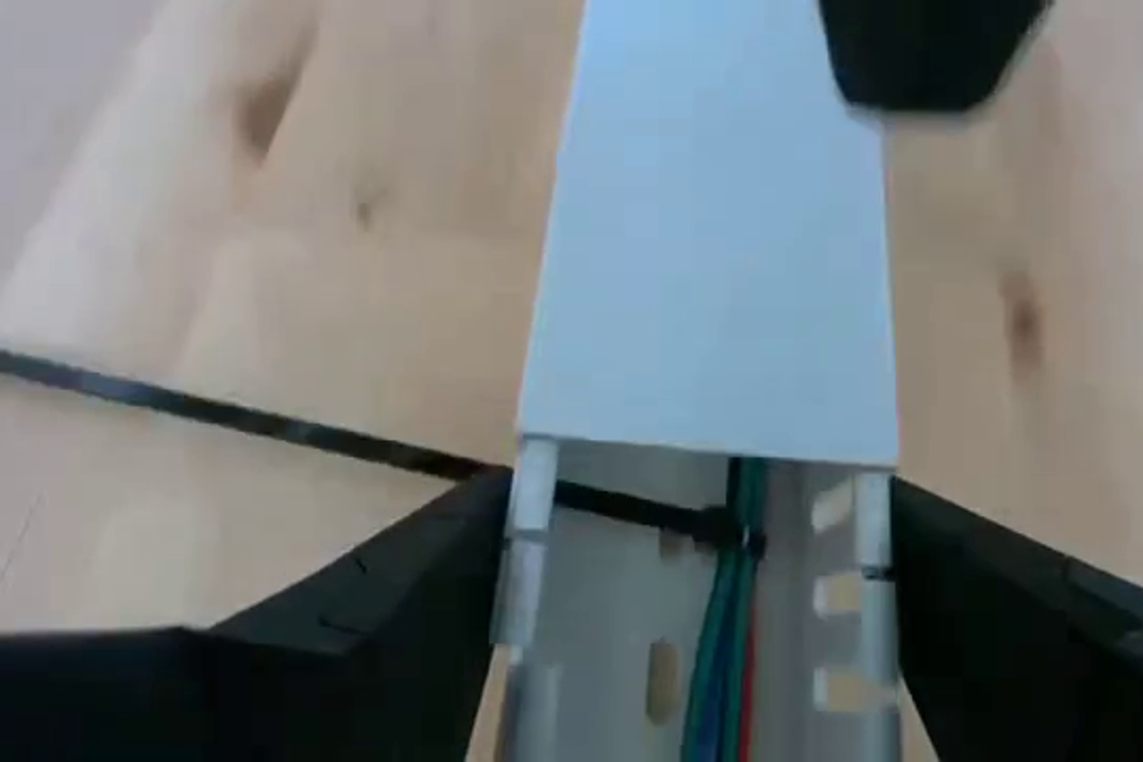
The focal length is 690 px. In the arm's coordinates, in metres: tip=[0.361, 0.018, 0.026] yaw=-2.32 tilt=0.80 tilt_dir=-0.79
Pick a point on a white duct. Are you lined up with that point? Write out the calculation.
White duct: at (716, 276)
Where the gripper would land if lowered straight down: (693, 505)
Offset right in the picture ≈ 0.002 m
Offset up in the picture ≈ 0.028 m
Picture right, in the arm's axes = (cos(yaw), sin(yaw)) = (cos(-2.32), sin(-2.32)) = (-0.681, -0.732)
Picture up, in the arm's axes = (-sin(yaw), cos(yaw)) = (0.732, -0.681)
Move = offset right × picture right + offset up × picture up = 0.002 × (-0.681, -0.732) + 0.028 × (0.732, -0.681) = (0.019, -0.021) m
Goal = tip + move = (0.361, 0.018) + (0.019, -0.021) = (0.380, -0.003) m
Distance to move = √(0.019² + (-0.021)²) = 0.028 m
Lined up (within 0.02 m)? 0.028 ≥ 0.02, so no
